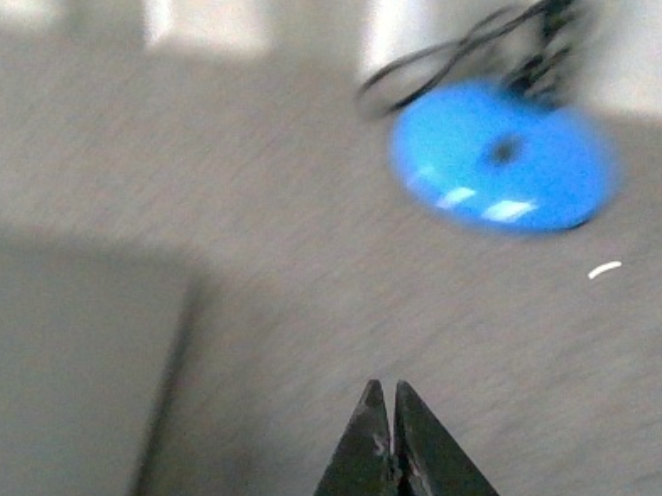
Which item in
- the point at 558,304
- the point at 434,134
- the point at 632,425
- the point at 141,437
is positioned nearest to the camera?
the point at 141,437

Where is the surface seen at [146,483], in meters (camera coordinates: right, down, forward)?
(-0.074, 0.094, 0.265)

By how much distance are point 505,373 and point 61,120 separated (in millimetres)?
306

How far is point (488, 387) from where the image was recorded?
315 mm

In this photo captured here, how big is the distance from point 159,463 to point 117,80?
0.935ft

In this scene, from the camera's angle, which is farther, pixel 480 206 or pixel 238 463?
pixel 480 206

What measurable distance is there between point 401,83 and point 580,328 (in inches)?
8.84

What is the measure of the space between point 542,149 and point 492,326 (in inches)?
5.09

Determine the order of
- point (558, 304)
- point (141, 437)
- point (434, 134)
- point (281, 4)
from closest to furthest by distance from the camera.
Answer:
point (141, 437) < point (558, 304) < point (434, 134) < point (281, 4)

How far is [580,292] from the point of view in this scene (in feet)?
1.185

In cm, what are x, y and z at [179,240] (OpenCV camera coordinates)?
(-8.1, -0.4, 35.7)

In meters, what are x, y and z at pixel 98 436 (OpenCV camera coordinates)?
(-0.094, 0.077, 0.270)

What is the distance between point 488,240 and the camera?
1.255ft

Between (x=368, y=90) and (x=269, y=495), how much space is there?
300mm

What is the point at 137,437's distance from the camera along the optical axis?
27.1cm

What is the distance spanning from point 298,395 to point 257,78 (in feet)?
0.841

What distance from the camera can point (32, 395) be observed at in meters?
0.279

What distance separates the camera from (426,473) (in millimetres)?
78

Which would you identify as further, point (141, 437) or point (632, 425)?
point (632, 425)

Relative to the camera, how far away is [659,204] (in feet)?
1.368

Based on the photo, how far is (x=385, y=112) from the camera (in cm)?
45.8

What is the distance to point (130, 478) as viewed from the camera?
0.854 ft
